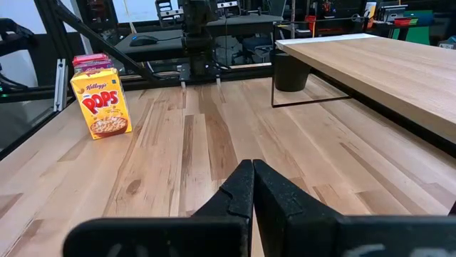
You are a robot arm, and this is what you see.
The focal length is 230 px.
- est. length of the yellow box: 4.9 in.
- the yellow box depth: 16.0 in.
